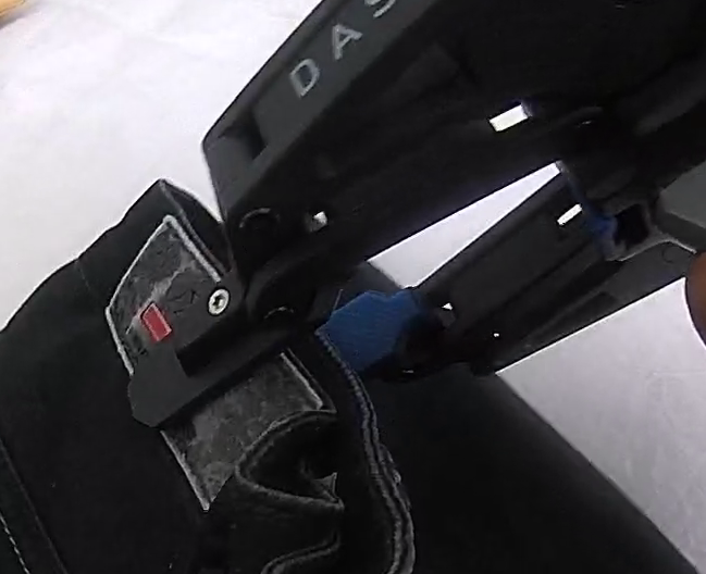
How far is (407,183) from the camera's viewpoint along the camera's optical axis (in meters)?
0.11

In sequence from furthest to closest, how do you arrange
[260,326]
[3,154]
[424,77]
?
[3,154], [260,326], [424,77]

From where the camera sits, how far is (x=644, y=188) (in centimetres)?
11.7

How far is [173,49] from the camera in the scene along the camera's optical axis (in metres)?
0.59

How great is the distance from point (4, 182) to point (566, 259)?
43.0 cm

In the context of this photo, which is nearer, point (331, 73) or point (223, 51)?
point (331, 73)

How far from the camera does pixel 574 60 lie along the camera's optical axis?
102 millimetres

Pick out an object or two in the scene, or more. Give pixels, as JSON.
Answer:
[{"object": "black jeans", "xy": [32, 498]}]

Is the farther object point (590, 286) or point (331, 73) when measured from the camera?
point (590, 286)

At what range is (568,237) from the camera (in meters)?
0.15

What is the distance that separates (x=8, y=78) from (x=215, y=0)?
0.807 feet

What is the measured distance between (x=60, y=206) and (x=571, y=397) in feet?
1.07

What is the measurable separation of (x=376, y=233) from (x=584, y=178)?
41 mm

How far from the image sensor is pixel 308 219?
0.379 feet

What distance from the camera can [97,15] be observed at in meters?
0.78

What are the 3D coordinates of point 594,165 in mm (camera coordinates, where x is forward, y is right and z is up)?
(119, 45, 24)

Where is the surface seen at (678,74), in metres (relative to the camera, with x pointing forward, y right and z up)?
(0.106, 0.058, 0.041)

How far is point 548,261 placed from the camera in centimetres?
15.6
